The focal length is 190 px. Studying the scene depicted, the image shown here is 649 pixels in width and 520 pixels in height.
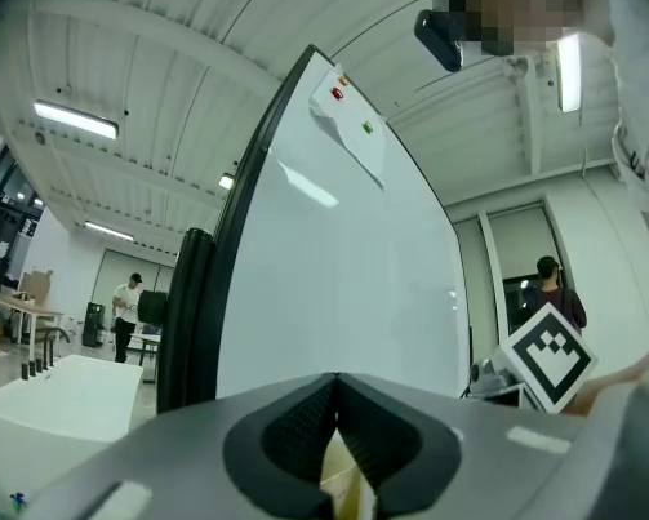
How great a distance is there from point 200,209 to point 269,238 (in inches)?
139.41

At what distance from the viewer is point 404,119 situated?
1.483 m

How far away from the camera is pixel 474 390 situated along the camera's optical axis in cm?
13.1

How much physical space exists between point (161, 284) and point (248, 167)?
21.373ft

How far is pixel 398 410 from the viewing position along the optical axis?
0.183 feet

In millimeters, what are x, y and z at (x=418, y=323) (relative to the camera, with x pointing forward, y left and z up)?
(371, -200, -133)

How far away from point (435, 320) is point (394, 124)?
5.974 feet

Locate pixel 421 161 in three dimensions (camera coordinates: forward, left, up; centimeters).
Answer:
(187.0, -102.1, 108.4)

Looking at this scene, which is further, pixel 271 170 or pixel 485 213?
pixel 485 213

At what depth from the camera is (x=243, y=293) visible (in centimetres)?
14.6

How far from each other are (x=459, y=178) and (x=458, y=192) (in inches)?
9.61

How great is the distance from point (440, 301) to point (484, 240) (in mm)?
1988

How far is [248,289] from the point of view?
5.90 inches

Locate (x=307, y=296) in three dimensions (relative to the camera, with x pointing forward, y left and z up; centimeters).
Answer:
(19.0, 1.7, -3.6)

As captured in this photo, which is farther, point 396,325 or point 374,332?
point 396,325

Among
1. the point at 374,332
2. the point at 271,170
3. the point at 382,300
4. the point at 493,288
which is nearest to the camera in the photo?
the point at 271,170

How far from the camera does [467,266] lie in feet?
6.277

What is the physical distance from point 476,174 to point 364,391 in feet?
8.821

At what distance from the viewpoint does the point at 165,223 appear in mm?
3364

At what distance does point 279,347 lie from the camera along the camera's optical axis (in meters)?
0.155

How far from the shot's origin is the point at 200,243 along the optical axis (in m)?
0.124

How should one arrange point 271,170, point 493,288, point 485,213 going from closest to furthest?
point 271,170 → point 493,288 → point 485,213

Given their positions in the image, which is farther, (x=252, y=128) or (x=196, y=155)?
(x=196, y=155)
